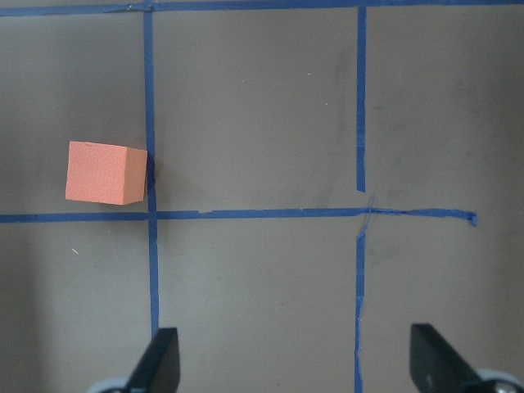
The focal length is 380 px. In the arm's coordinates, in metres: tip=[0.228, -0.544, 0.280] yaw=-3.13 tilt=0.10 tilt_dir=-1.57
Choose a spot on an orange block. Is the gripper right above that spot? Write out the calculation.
Orange block: at (106, 173)
Going straight down, the gripper lands at: (276, 245)
Gap right in the picture ~ -0.167 m
Gap up in the picture ~ 0.084 m
Picture right, in the arm's axes = (cos(yaw), sin(yaw)) = (cos(-3.13), sin(-3.13)) = (-1.000, -0.012)
Picture up, in the arm's axes = (-sin(yaw), cos(yaw)) = (0.012, -1.000)
Move = gap right * picture right + gap up * picture up = -0.167 * (-1.000, -0.012) + 0.084 * (0.012, -1.000) = (0.168, -0.082) m
Goal = tip + move = (0.228, -0.544) + (0.168, -0.082) = (0.396, -0.626) m
Length of the move = sqrt(0.168**2 + (-0.082)**2) = 0.187 m
Lined up (within 0.02 m)? 0.187 >= 0.02, so no
